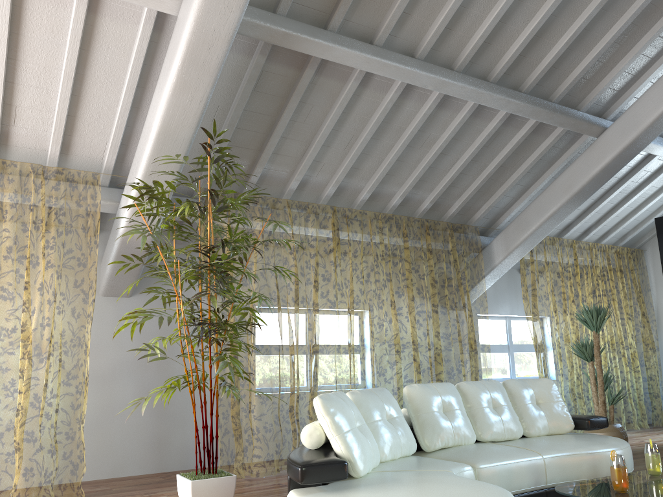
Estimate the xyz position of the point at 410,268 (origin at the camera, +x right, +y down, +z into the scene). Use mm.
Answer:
(2148, 557, 15680)

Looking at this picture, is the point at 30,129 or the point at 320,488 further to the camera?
the point at 30,129

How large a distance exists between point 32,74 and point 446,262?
9.35 meters

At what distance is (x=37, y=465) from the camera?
9512mm

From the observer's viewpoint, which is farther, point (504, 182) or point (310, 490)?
point (504, 182)

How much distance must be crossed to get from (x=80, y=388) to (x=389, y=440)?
27.2 feet

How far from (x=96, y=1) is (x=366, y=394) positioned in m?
3.09

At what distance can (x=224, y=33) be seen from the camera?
358cm

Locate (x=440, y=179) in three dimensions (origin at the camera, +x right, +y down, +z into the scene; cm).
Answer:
(119, -75, 628)

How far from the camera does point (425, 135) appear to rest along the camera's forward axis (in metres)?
5.66

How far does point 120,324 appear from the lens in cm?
549

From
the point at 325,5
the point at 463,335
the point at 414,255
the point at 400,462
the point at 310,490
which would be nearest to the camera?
the point at 310,490

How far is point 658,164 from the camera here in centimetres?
718

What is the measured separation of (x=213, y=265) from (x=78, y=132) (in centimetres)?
194

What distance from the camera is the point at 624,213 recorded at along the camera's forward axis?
796 centimetres

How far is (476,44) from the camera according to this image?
15.8 ft

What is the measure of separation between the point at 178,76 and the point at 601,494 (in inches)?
133

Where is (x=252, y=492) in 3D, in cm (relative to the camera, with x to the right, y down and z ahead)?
(-61, 188, 443)

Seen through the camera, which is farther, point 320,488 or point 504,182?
point 504,182

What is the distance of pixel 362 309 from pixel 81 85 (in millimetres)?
7140

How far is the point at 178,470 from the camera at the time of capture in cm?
550

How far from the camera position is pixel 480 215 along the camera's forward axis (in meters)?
6.96

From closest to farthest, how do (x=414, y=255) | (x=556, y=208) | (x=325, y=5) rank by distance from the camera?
(x=325, y=5) < (x=556, y=208) < (x=414, y=255)
